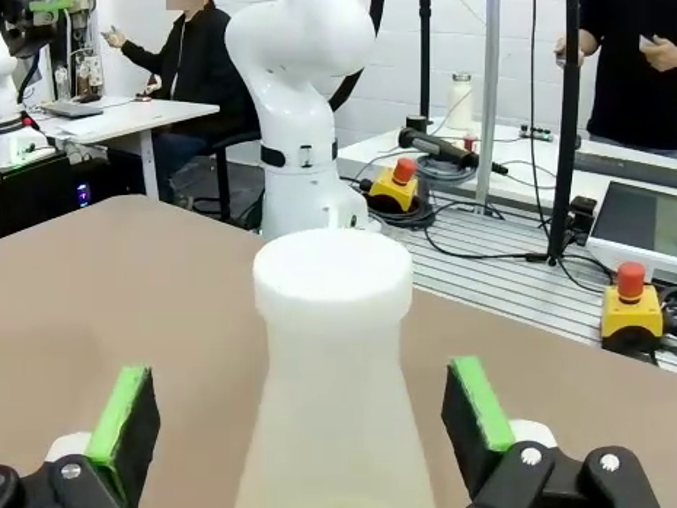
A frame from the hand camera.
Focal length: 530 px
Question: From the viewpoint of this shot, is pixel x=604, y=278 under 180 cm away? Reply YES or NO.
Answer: YES

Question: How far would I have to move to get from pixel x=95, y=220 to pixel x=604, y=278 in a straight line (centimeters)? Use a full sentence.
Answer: The straight-line distance between pixel x=95, y=220 and pixel x=604, y=278 is 75.2 cm.

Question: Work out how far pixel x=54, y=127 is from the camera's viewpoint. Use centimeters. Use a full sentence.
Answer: Along the camera's viewing axis, pixel x=54, y=127 is 170.8 cm out.

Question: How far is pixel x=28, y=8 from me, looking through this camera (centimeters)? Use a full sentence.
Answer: The camera depth at pixel x=28, y=8 is 30.7 cm.

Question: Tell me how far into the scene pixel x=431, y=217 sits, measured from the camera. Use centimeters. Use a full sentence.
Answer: From where the picture was taken, pixel x=431, y=217 is about 97.7 cm away.

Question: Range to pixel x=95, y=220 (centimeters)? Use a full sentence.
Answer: Pixel x=95, y=220 has a depth from the camera of 65.5 cm.

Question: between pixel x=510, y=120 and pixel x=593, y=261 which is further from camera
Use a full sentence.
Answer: In terms of distance to the camera, between pixel x=510, y=120 and pixel x=593, y=261 the larger belongs to pixel x=510, y=120.

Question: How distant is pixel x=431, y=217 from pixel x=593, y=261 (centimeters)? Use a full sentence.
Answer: The estimated distance from pixel x=431, y=217 to pixel x=593, y=261 is 31.4 cm.

